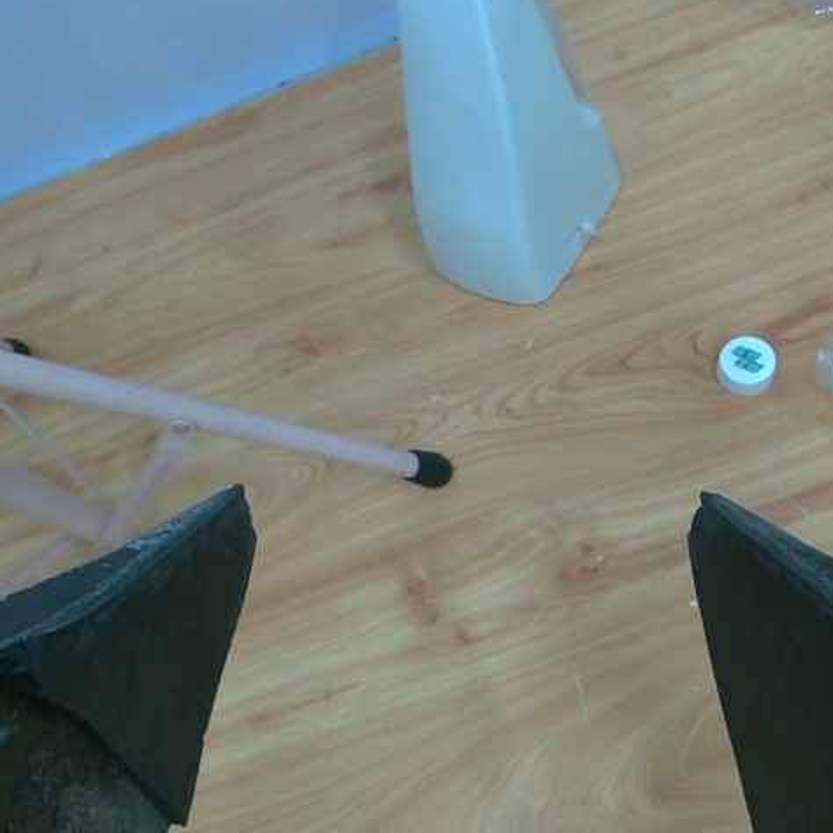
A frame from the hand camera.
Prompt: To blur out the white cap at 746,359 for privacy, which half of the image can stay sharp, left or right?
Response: left

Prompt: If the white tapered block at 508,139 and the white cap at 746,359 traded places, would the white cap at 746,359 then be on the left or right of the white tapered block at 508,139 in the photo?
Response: left

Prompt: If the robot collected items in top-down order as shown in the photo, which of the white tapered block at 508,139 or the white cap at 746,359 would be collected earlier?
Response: the white tapered block

